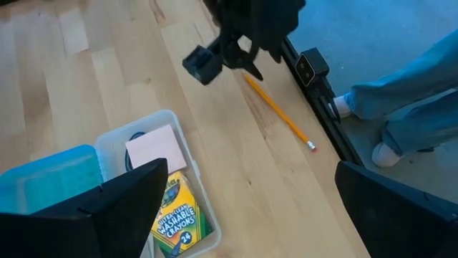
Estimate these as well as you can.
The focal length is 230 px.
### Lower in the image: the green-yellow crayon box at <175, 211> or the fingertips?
the green-yellow crayon box at <175, 211>

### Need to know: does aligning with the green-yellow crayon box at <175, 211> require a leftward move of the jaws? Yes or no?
yes

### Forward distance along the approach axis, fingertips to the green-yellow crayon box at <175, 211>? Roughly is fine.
approximately 0.16 meters

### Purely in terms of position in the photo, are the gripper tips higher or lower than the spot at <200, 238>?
higher

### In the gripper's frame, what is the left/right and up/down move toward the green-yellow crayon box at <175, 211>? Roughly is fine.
left by 0.09 meters, then down by 0.16 meters

